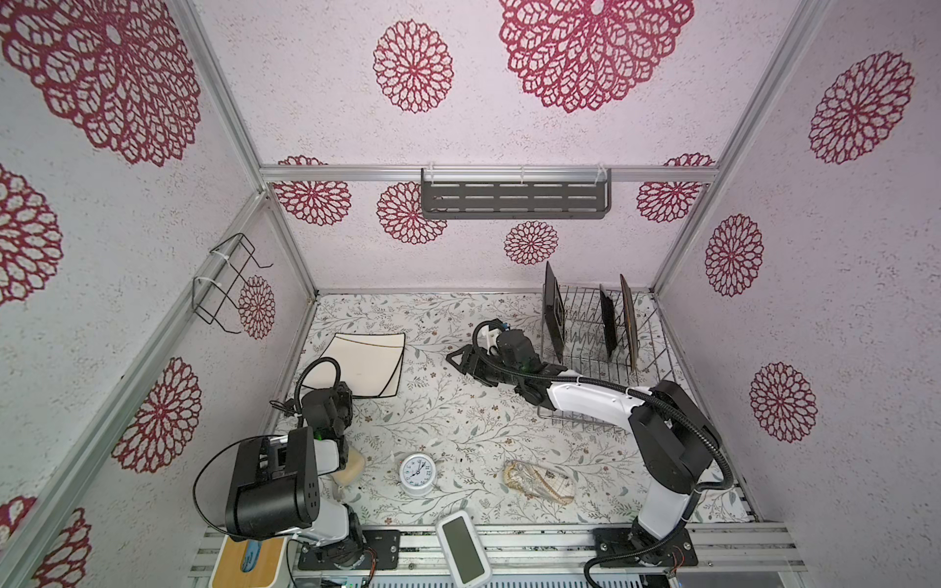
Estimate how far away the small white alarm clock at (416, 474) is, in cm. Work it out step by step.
Actual size ≈ 8.9 cm
Edge pixels: (403, 460), (430, 488)
Size in pixels = sqrt((430 - 403)^2 + (488 - 460)^2) = 39 px
Focal length ≈ 360 px
Distance from the camera = focal length * actual size / size in pixels = 360 * 8.9 / 39 = 82.2 cm
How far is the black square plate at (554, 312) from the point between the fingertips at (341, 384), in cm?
57.3
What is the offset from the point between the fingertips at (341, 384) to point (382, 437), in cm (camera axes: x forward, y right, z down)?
-2.3, 11.0, 13.0
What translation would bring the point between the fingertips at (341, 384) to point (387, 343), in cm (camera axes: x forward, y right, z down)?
13.8, 8.6, -9.8
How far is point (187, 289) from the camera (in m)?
0.718
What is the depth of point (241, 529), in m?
0.432
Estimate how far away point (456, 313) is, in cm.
117.6
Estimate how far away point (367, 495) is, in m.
0.830
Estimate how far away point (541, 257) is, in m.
1.194
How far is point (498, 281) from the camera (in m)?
1.257
